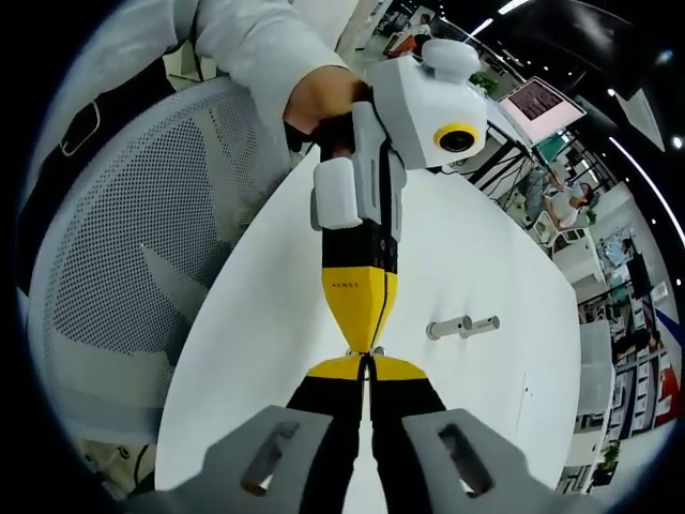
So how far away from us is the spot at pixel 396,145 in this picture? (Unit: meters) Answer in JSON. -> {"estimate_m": 0.131}
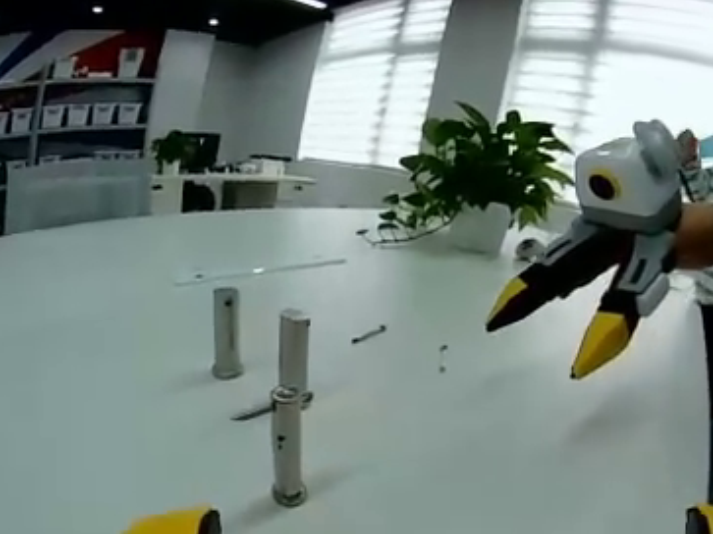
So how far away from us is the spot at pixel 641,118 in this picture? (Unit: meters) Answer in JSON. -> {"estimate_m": 1.961}
